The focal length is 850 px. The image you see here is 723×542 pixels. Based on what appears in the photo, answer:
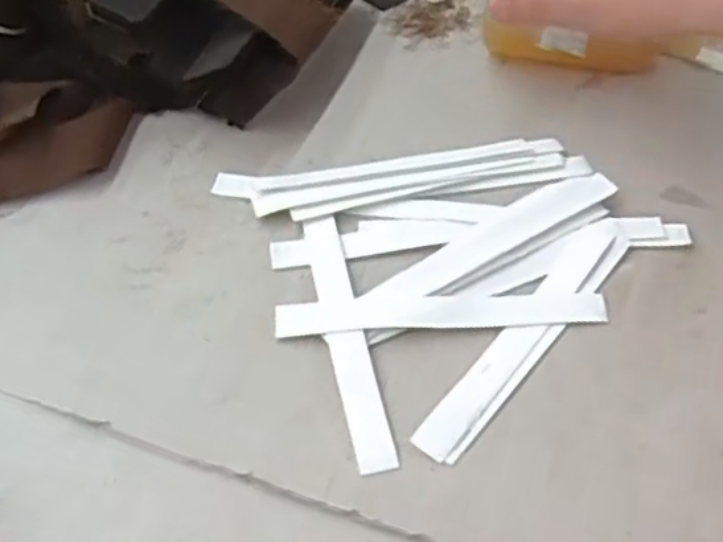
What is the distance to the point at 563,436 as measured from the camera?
0.321m

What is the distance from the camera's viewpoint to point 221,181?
0.421m

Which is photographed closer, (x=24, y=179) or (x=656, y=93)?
(x=24, y=179)

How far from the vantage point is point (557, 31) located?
1.452 feet

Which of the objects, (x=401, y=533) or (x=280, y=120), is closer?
(x=401, y=533)

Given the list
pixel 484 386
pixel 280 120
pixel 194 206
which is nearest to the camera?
pixel 484 386

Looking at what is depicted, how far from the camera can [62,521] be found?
30.6cm

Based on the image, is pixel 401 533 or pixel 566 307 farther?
pixel 566 307

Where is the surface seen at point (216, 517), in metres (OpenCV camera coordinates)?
(-0.052, 0.088, 0.305)

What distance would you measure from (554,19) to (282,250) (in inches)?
7.31

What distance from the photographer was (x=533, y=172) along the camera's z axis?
420mm

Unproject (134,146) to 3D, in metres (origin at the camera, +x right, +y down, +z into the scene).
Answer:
(-0.116, -0.064, 0.439)

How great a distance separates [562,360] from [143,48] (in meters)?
0.258

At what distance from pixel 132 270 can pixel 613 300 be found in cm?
21.4

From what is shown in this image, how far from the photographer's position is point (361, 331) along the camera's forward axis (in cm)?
35.3

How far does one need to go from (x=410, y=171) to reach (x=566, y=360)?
0.127 meters

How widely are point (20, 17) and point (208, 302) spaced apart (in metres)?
0.196

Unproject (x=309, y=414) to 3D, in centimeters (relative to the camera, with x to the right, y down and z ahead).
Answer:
(-2.0, 5.6, 33.2)

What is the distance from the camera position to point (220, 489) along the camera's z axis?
31.2 centimetres

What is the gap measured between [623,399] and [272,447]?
5.43 inches

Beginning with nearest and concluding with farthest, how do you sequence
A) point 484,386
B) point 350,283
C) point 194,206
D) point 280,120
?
point 484,386, point 350,283, point 194,206, point 280,120

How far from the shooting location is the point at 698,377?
0.339 m

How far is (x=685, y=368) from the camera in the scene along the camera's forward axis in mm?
342
